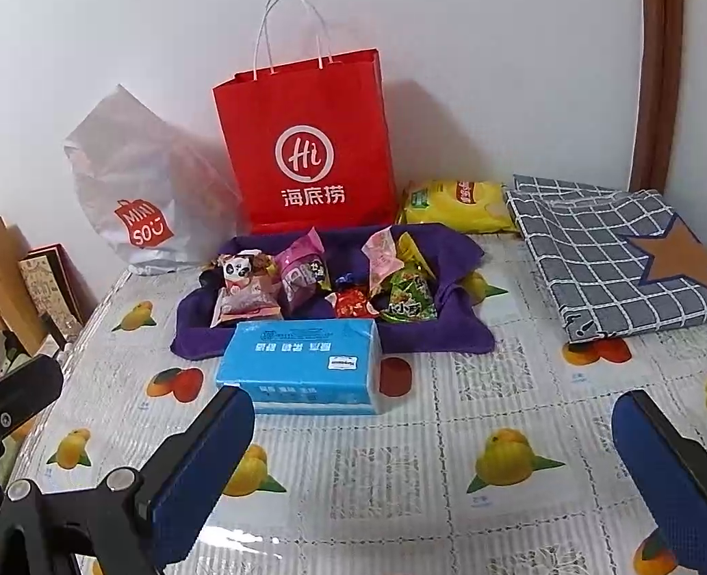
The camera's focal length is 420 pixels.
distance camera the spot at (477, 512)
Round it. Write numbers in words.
Thirty centimetres.
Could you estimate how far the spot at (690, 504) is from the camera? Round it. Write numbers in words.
Six centimetres.
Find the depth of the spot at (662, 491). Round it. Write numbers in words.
Seven centimetres.
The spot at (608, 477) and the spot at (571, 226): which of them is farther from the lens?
The spot at (571, 226).
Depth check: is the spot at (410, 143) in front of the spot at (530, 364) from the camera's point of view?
No.
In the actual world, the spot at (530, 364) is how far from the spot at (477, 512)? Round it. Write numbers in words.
Seventeen centimetres.
